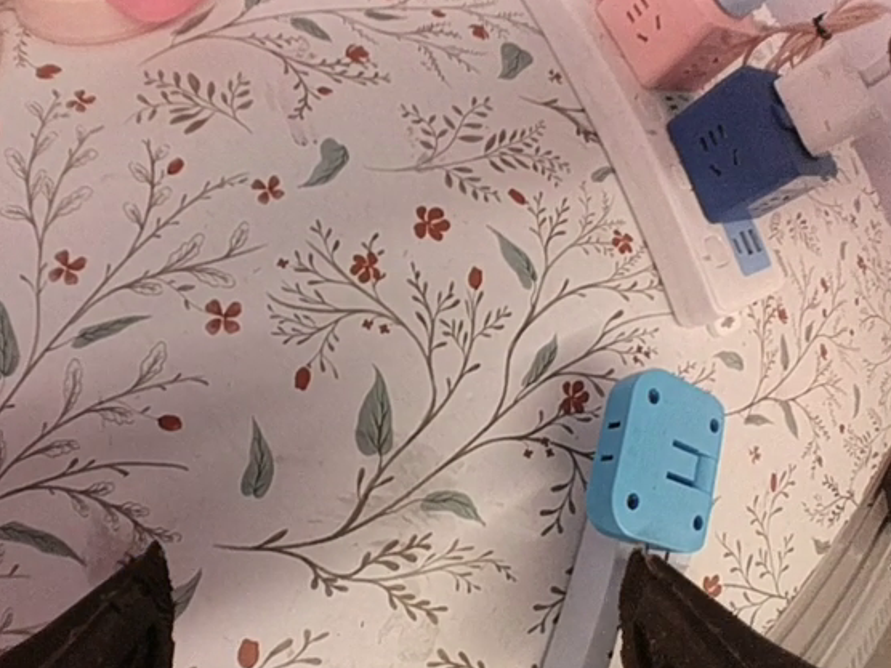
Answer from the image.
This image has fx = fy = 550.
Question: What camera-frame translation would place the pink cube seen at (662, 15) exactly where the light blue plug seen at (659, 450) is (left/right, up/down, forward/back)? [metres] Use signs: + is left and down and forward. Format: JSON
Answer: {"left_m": 0.040, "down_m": 0.201, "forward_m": -0.047}

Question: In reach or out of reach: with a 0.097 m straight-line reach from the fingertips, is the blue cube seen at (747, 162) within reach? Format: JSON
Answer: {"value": false}

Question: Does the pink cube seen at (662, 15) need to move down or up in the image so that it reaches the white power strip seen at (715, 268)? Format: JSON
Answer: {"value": "down"}

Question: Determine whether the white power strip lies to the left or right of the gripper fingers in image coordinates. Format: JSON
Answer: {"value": "right"}

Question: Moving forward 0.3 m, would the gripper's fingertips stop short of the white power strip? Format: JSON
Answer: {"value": false}

